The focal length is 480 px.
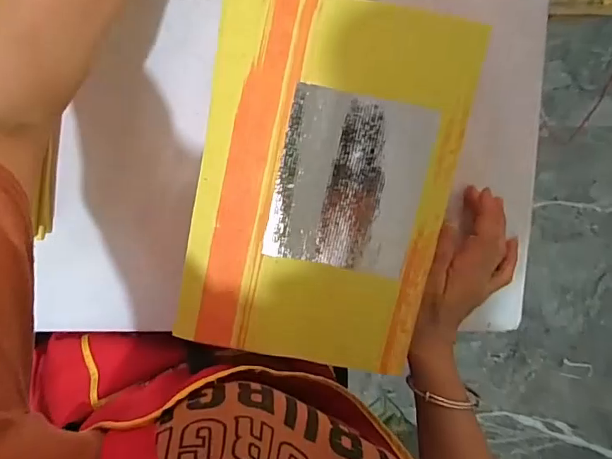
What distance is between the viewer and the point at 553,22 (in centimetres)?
122.2

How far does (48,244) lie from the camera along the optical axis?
405mm

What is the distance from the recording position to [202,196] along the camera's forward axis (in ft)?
0.98

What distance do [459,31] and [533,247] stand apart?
4.093ft

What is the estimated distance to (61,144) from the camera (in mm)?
413

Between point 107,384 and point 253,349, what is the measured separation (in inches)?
8.53

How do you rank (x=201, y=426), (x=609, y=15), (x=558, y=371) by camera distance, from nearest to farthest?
(x=201, y=426) → (x=609, y=15) → (x=558, y=371)

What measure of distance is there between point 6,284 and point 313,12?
214 millimetres

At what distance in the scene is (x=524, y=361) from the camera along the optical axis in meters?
1.46

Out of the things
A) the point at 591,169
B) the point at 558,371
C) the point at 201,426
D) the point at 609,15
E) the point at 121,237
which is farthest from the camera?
the point at 558,371

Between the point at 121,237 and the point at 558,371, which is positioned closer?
the point at 121,237

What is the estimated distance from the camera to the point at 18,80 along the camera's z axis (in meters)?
0.24

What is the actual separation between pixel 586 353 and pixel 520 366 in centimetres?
20.0

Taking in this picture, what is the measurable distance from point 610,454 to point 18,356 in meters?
1.79

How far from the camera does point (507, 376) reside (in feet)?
4.79

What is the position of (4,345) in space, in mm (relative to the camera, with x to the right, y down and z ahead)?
(-131, 50, 204)

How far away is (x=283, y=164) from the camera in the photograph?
29.6cm

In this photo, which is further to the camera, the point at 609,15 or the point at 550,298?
the point at 550,298

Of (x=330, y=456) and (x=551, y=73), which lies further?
(x=551, y=73)

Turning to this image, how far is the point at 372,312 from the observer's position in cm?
32.1

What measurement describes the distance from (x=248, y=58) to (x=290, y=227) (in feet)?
0.35

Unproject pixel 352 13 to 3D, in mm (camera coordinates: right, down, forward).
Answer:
(26, -125, 275)

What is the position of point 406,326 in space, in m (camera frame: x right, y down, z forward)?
(0.065, 0.064, 0.326)
